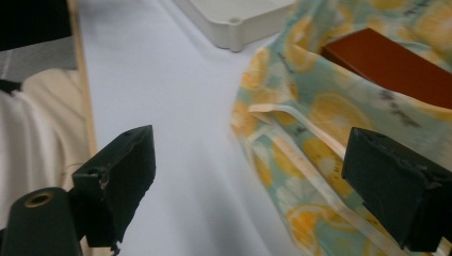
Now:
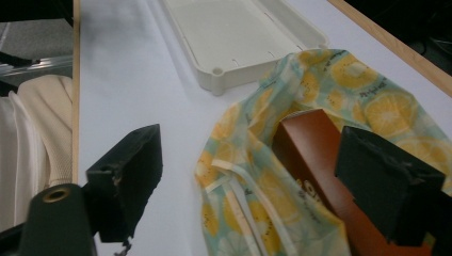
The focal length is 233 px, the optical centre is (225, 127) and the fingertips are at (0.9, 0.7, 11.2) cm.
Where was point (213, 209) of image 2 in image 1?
[261, 159]
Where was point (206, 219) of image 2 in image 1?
[257, 169]
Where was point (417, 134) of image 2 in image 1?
out of view
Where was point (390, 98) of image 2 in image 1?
[448, 4]
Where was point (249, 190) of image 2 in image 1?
[302, 128]
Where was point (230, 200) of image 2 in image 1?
[280, 144]
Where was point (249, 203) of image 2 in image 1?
[304, 142]
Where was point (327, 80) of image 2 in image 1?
[362, 6]
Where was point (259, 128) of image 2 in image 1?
[305, 43]
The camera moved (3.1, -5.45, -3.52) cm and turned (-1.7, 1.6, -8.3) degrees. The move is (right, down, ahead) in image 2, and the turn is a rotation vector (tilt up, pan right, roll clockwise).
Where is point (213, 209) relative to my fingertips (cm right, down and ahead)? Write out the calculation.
Match in image 1: (261, 159)
Lens distortion: small
Corrected for the turn = (261, 159) rotated by (1.7, -1.6, 8.3) degrees = (250, 156)
Disparity in y = 156 - 209 = -53 px
Pixels from centre = 156 - 127 = 29 px
Depth = (focal length × move down - pixels from centre × move ahead) / disparity = (233 × (-5.45) - 29 × (-3.52)) / (-53) = (-1269.85 - (-102.08)) / (-53) = -1167.77 / (-53) = 22.0 cm
Right of the camera = (x - centre x) × depth / focal length = (213 - 225) × 22.0 / 233 = -1.1 cm
Down from the camera = (y - centre y) × depth / focal length = (209 - 127) × 22.0 / 233 = 7.7 cm
Offset = (right, down, depth) - fingertips = (-1.1, 7.7, 22.0) - (0.9, 0.7, 11.2) = (-2.0, 7.0, 10.8) cm
Between the fingers? no
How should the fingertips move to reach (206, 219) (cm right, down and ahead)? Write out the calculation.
Match in image 1: (257, 169)
Lens distortion: small
Corrected for the turn = (257, 169) rotated by (1.7, -1.6, 8.3) degrees = (244, 165)
Disparity in y = 165 - 219 = -54 px
Pixels from centre = 165 - 127 = 38 px
Depth = (focal length × move down - pixels from centre × move ahead) / disparity = (233 × (-5.45) - 38 × (-3.52)) / (-54) = (-1269.85 - (-133.76)) / (-54) = -1136.09 / (-54) = 21.0 cm
Right of the camera = (x - centre x) × depth / focal length = (206 - 225) × 21.0 / 233 = -1.7 cm
Down from the camera = (y - centre y) × depth / focal length = (219 - 127) × 21.0 / 233 = 8.3 cm
Offset = (right, down, depth) - fingertips = (-1.7, 8.3, 21.0) - (0.9, 0.7, 11.2) = (-2.6, 7.6, 9.8) cm
Between the fingers? no
